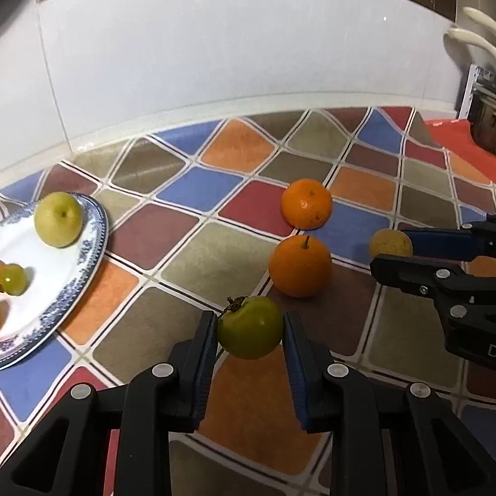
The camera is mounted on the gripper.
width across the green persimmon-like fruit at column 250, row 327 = 3 cm
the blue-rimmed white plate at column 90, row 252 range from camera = 20 cm
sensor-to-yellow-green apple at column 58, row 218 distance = 20 cm
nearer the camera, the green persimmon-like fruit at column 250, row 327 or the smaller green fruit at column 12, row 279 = the green persimmon-like fruit
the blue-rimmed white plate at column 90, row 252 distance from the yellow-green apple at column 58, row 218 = 5 cm
